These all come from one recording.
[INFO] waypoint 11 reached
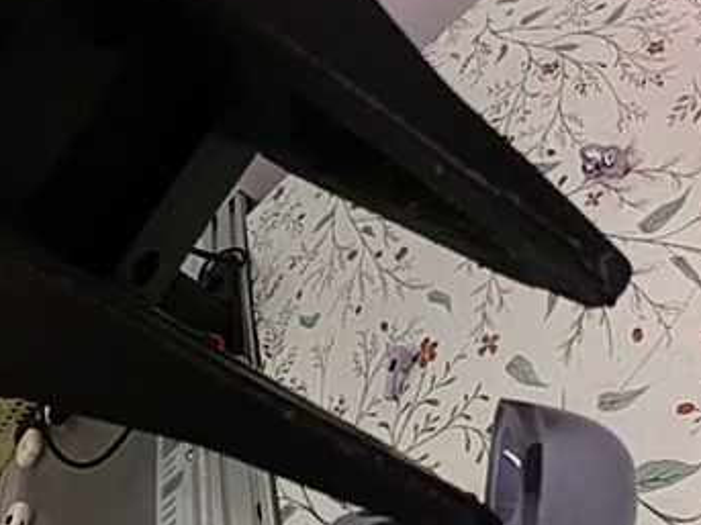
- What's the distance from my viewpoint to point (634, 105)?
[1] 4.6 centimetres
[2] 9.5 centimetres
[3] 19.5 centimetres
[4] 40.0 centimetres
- [4] 40.0 centimetres
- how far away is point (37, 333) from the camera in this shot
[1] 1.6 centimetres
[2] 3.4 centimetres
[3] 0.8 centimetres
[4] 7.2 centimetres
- [4] 7.2 centimetres
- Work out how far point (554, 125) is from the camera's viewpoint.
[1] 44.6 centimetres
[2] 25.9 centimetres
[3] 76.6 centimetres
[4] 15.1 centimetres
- [1] 44.6 centimetres
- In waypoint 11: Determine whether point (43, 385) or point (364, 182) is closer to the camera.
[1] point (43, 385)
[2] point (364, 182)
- [1] point (43, 385)
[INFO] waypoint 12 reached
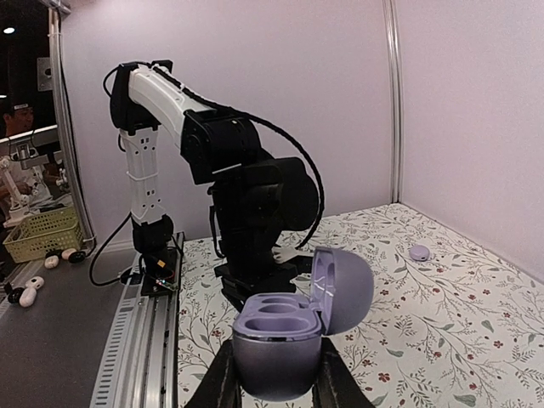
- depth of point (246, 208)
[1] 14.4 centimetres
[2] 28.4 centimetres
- [2] 28.4 centimetres
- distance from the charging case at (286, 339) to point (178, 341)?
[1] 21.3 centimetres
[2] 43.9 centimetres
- [2] 43.9 centimetres
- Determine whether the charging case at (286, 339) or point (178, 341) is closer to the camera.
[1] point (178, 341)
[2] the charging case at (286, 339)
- [2] the charging case at (286, 339)
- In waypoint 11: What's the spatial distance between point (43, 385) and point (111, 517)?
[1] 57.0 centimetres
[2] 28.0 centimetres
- [1] 57.0 centimetres
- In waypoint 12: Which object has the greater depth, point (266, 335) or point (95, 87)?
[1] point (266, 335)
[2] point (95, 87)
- [2] point (95, 87)
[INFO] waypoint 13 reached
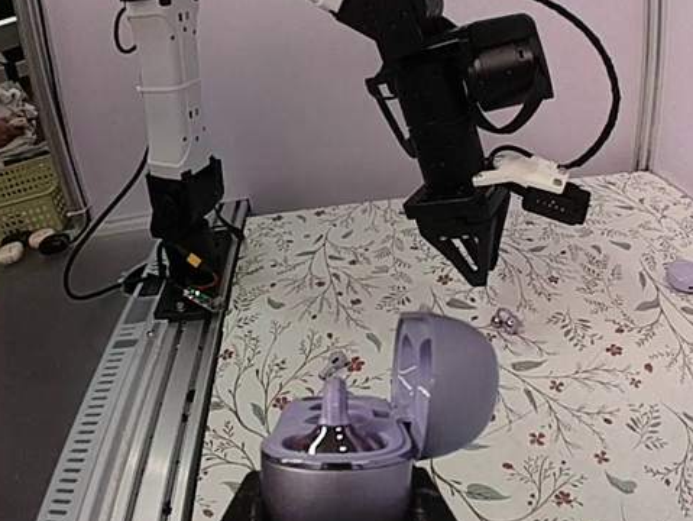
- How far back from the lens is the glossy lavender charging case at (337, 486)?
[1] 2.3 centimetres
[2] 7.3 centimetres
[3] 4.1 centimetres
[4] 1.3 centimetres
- [2] 7.3 centimetres
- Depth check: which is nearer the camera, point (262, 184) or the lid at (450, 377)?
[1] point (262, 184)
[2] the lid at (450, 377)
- [2] the lid at (450, 377)
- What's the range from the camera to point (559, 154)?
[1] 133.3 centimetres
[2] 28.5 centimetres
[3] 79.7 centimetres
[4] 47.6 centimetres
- [3] 79.7 centimetres
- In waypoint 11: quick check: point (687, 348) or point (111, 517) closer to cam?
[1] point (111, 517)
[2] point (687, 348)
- [2] point (687, 348)
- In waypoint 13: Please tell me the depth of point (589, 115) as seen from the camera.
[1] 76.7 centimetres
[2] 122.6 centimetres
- [1] 76.7 centimetres
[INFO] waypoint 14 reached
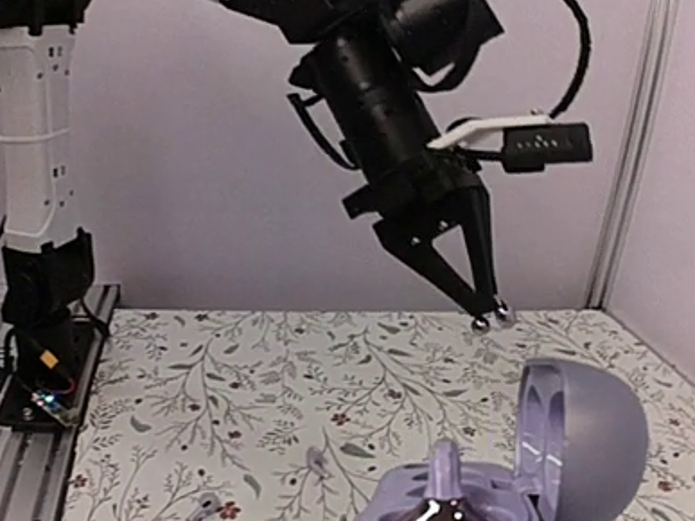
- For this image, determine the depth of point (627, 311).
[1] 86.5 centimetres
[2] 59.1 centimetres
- [1] 86.5 centimetres
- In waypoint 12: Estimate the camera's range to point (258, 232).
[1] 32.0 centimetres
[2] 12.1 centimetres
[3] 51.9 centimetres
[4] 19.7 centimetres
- [1] 32.0 centimetres
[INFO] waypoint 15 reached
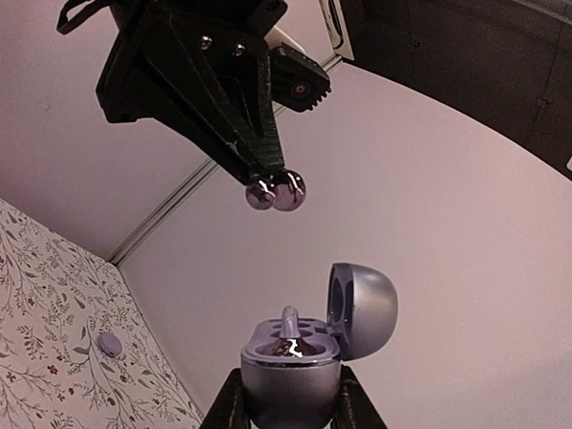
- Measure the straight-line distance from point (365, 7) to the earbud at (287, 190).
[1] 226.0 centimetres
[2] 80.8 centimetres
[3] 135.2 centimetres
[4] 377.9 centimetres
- [4] 377.9 centimetres
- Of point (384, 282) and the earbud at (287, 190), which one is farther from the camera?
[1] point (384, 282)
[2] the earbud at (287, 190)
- [2] the earbud at (287, 190)
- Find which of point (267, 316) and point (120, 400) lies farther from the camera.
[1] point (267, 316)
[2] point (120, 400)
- [1] point (267, 316)
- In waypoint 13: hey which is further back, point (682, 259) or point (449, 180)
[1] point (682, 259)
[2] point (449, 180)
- [1] point (682, 259)
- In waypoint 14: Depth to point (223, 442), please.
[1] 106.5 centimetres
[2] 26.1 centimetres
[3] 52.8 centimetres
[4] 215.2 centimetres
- [3] 52.8 centimetres
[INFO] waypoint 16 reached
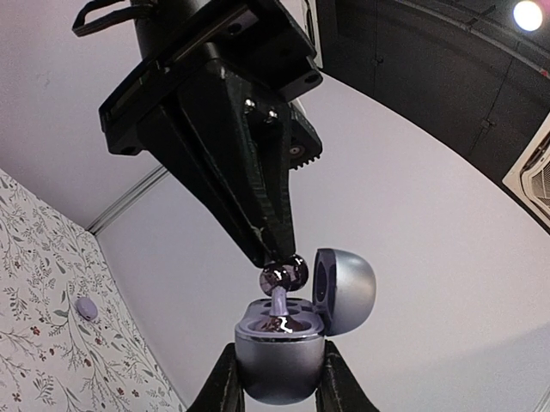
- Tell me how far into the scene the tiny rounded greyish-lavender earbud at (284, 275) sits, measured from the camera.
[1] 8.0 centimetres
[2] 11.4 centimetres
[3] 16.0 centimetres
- [2] 11.4 centimetres
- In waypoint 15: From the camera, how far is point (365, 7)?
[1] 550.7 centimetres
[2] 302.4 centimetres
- [2] 302.4 centimetres
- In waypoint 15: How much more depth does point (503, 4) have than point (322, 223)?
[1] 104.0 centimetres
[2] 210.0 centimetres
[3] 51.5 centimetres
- [1] 104.0 centimetres
